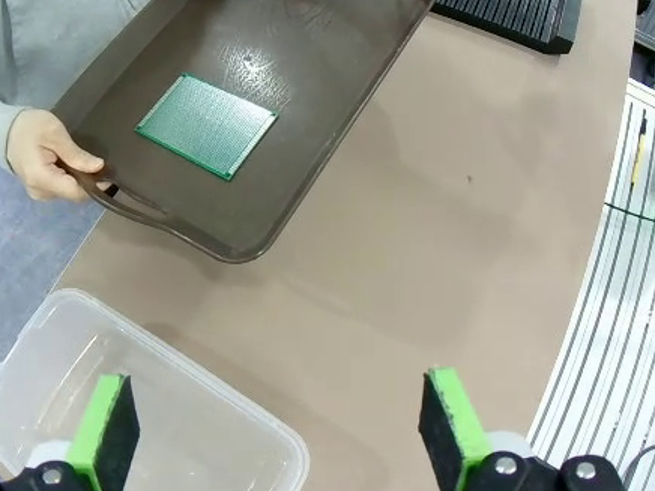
1. Looking at this photo, what's the depth of the tub seen at x=175, y=449? [cm] Use a full sentence.
The z-distance from the camera to the tub seen at x=175, y=449 is 56.1 centimeters.
2. Find the depth of the tray seen at x=322, y=15. [cm] Use a full sentence.
The distance between the camera and the tray seen at x=322, y=15 comes out to 58.1 centimeters.
3. How far away does pixel x=382, y=201 sit from the point where this was shot? [cm] Use a full sentence.
The depth of pixel x=382, y=201 is 67.3 centimeters.
4. Say how far the tub seen at x=175, y=449 is from the tray seen at x=322, y=15. [cm] Use a full sentence.
A string stretched from the tub seen at x=175, y=449 to the tray seen at x=322, y=15 would measure 51.8 centimeters.
5. What's the z-distance of pixel x=388, y=338 from the camera? [cm] Use a full sentence.
From where the picture was taken, pixel x=388, y=338 is about 61.0 centimeters away.
6. camera to pixel x=214, y=347 distance pls
[cm] Use a full sentence.
The estimated depth of pixel x=214, y=347 from the camera is 60.5 centimeters.
7. Tell me if pixel x=645, y=317 is farther away than pixel x=152, y=131.
Yes
8. camera to pixel x=220, y=218 distance pls
[cm] Use a full sentence.
In this image, the depth of pixel x=220, y=218 is roughly 49.7 centimeters.
